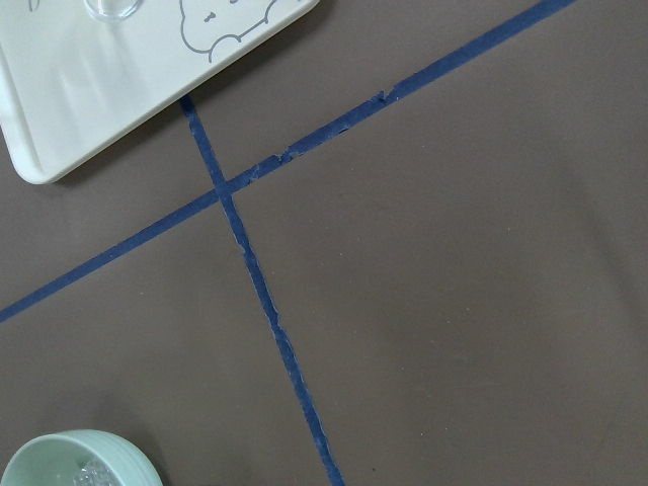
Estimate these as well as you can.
### Does the surface at (220,243) or the surface at (527,182) sit farther from the camera?
the surface at (220,243)

### Which is at a greater distance from the camera, the surface at (164,434) or the surface at (574,252)?
the surface at (164,434)

### depth from camera for the surface at (101,249)
(in centimeters)
38.0cm

### Say the depth of the surface at (211,335). (in centimeters)
34.5cm

### Find the distance between the surface at (22,160) and the camera. (in centimeters)
39.4cm

### In three-dimensional space, how far apart are the surface at (220,243) and the surface at (211,335), in centimeters?
6.9cm

### Tell me how far it is between the surface at (527,182) and the surface at (164,434). (in centimeters)
31.6cm

